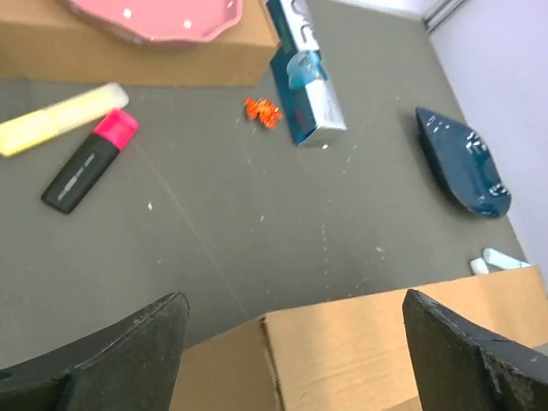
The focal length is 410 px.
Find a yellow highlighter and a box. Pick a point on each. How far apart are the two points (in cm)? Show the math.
Yellow highlighter: at (20, 134), depth ~ 30.9 cm
Box: at (33, 40), depth ~ 30.7 cm
Difference across the image ~ 7.2 cm
Depth difference = 30.9 - 30.7 = 0.2 cm
Distance = sqrt(difference across the image**2 + depth difference**2) = sqrt(7.2**2 + 0.2**2) = 7.2 cm
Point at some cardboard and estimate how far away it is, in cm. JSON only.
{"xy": [289, 378], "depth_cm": 18.2}
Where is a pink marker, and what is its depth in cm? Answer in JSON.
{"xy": [112, 135], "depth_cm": 34.7}
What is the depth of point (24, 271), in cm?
29.6
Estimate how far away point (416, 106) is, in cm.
64.4
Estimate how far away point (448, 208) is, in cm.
59.8
